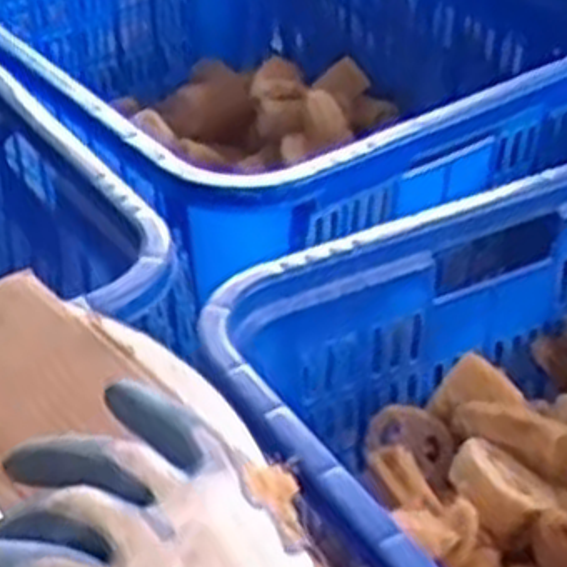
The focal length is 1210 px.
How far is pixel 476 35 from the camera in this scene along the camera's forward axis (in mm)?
1560

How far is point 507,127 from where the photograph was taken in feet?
4.011

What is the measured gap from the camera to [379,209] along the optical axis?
1157 millimetres

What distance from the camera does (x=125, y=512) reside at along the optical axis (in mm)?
404

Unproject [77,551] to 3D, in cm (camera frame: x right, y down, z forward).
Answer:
(-7.0, 9.2, 40.6)

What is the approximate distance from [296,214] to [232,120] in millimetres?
552

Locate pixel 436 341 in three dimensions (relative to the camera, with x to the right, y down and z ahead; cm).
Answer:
(12.8, 4.9, 102.6)

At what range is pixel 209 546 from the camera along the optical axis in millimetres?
407

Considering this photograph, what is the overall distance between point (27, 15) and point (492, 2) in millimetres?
698

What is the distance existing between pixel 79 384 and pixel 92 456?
0.664 ft

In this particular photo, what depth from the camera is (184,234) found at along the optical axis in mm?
1091

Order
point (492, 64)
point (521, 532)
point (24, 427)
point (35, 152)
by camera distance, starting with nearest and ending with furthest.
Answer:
point (24, 427) → point (521, 532) → point (35, 152) → point (492, 64)

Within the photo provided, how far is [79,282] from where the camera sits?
109.1cm

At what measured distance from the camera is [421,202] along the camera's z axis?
3.951 ft

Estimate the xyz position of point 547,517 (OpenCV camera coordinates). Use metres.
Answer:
(0.180, 0.160, 0.834)

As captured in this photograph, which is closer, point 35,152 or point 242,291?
point 242,291

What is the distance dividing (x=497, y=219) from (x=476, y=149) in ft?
0.719

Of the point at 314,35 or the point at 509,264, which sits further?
the point at 314,35

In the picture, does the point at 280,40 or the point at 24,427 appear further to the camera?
the point at 280,40

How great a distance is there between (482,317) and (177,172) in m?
0.292

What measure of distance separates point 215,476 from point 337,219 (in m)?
0.713

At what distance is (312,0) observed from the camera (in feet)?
5.878

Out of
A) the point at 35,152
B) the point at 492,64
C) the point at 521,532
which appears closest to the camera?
the point at 521,532
